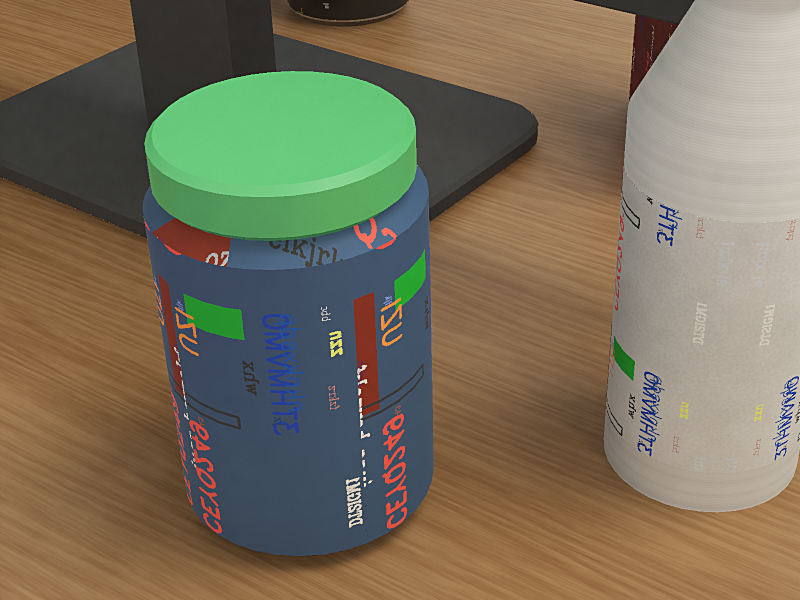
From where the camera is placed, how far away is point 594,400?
1.406 feet

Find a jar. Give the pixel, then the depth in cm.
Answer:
(294, 307), 32.0 cm

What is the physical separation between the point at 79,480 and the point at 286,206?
0.14 meters

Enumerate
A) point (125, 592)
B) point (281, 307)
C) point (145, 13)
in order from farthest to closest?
point (145, 13), point (125, 592), point (281, 307)

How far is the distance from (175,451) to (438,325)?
0.11 metres

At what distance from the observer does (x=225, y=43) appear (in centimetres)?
52.0

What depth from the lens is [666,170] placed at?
0.33m

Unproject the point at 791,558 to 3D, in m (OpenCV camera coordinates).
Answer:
(0.108, 0.072, 0.368)

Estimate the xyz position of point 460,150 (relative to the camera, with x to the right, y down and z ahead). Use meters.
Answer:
(0.025, -0.062, 0.555)

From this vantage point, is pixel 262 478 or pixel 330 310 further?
pixel 262 478

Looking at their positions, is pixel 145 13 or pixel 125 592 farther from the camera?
pixel 145 13

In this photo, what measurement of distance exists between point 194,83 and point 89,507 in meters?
0.21

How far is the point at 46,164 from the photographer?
1.820 feet

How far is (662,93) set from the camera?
33.3 centimetres

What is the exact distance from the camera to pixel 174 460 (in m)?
0.41

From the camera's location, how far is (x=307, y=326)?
12.73 inches

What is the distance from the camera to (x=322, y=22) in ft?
2.28

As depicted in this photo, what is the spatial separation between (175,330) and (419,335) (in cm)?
6.4
